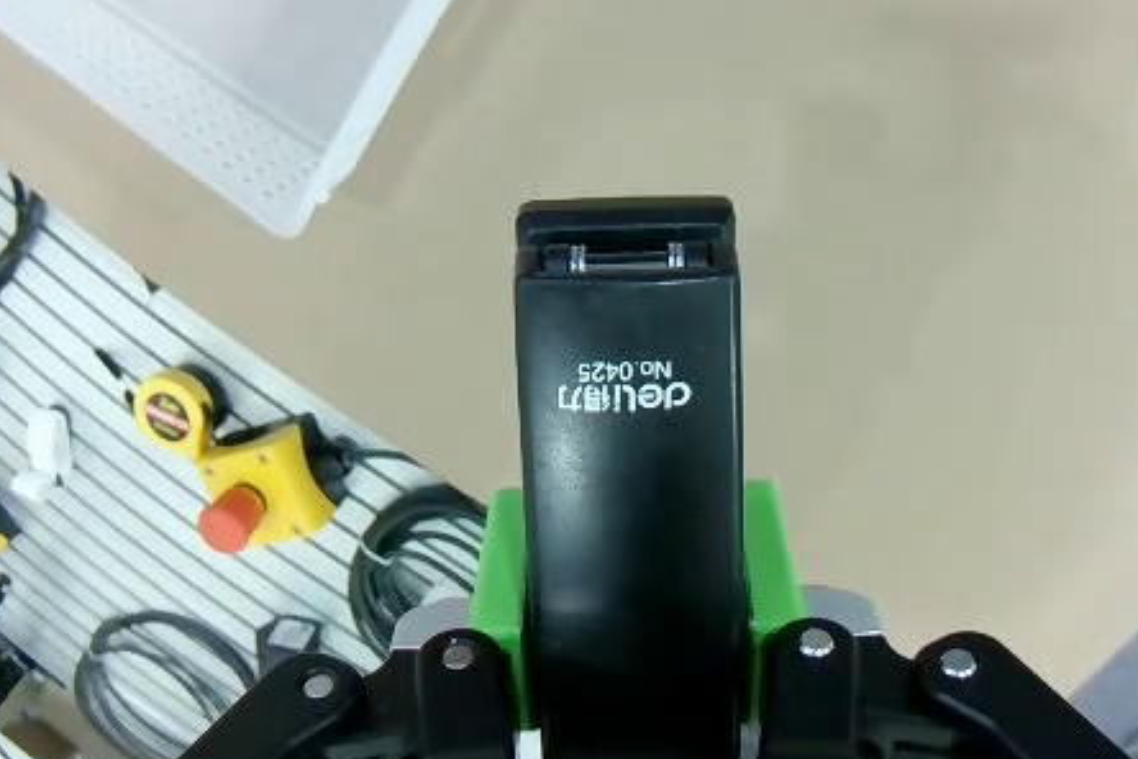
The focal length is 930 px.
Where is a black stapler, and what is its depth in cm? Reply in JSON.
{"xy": [624, 467], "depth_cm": 10.9}
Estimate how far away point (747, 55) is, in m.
0.40
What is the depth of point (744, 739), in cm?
11.3
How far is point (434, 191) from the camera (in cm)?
43.9
